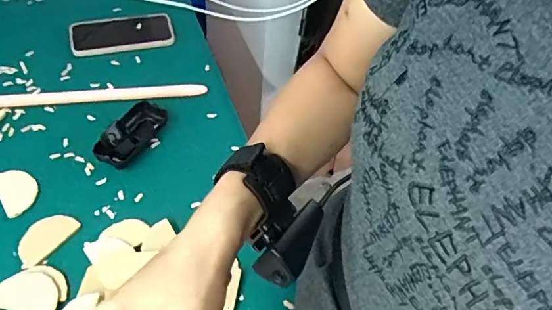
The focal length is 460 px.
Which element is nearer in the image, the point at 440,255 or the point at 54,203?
the point at 440,255

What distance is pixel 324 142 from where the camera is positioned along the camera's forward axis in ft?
1.19

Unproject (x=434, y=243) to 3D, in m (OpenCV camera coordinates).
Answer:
(0.073, 0.041, 0.211)

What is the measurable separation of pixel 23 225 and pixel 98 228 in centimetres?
8.7

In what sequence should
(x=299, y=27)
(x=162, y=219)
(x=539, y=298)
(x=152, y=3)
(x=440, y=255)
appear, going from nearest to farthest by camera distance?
(x=539, y=298)
(x=440, y=255)
(x=162, y=219)
(x=152, y=3)
(x=299, y=27)

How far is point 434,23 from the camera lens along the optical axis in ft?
0.67

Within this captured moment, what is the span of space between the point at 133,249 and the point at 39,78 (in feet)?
1.09

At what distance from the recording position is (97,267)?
0.50m

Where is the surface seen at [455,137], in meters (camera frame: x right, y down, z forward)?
(0.078, -0.008, 0.200)

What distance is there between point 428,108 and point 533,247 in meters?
0.07

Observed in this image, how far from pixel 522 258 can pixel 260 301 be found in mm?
348

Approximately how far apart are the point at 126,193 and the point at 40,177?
11.6 cm

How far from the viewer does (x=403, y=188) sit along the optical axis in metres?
0.22

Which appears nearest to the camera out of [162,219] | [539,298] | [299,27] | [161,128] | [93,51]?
[539,298]

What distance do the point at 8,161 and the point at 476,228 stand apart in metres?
0.59

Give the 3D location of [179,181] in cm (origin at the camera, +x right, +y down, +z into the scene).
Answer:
(-12.7, 3.5, 60.3)

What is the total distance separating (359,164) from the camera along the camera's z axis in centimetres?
24.8

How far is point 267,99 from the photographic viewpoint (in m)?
1.15

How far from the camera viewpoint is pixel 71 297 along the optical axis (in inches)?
19.45

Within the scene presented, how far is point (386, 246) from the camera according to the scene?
248mm

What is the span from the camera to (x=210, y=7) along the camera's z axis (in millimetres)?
842

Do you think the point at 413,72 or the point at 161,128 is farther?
the point at 161,128

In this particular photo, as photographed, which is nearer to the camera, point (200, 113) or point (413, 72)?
point (413, 72)
